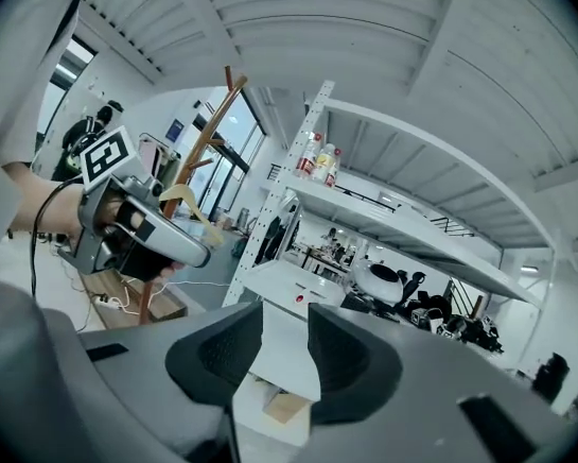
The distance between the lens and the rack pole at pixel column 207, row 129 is 43.8 centimeters.
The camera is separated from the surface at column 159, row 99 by 188.8 centimeters.
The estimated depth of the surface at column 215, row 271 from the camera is 231.6 centimeters.
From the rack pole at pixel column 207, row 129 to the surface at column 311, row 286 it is 80.0 centimeters.
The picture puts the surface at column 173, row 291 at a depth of 142.6 centimeters.
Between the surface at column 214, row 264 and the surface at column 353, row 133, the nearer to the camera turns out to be the surface at column 353, row 133.
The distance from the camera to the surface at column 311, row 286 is 78.1 centimeters.
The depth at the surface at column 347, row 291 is 87.9 centimeters.
